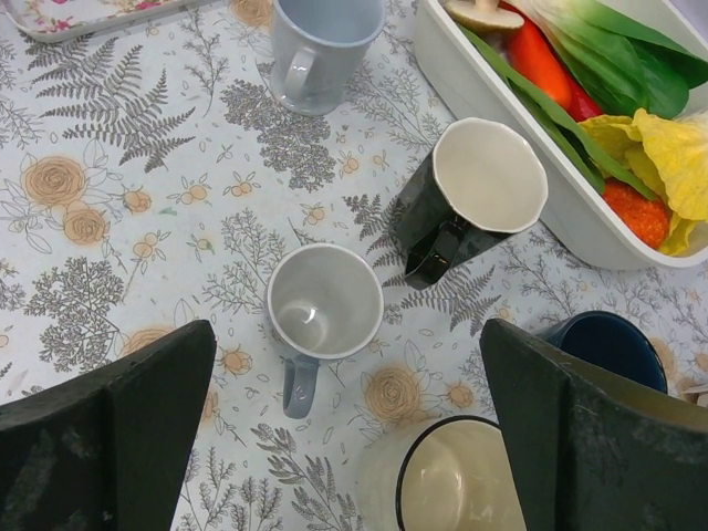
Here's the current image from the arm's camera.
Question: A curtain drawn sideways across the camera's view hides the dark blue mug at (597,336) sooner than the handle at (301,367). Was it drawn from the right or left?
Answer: Right.

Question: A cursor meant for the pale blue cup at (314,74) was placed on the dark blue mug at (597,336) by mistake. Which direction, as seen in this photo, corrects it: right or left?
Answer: Left.

